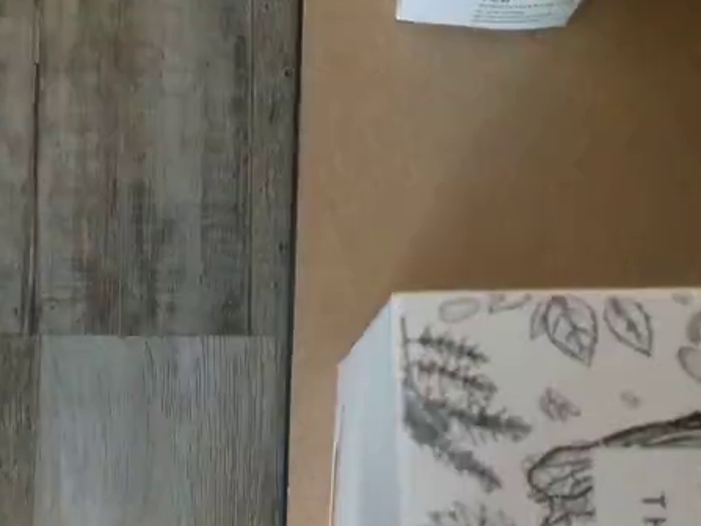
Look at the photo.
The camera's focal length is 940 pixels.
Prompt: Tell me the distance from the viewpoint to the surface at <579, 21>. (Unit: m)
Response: Somewhere near 0.33 metres.

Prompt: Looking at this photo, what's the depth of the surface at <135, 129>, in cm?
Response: Somewhere near 39 centimetres.

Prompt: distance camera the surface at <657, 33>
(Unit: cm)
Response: I'd estimate 33 centimetres.

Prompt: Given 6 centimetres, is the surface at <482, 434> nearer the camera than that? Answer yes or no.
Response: no

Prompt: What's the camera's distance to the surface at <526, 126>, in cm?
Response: Maybe 32 centimetres.

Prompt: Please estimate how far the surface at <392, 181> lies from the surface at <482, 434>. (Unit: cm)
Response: I get 20 centimetres.

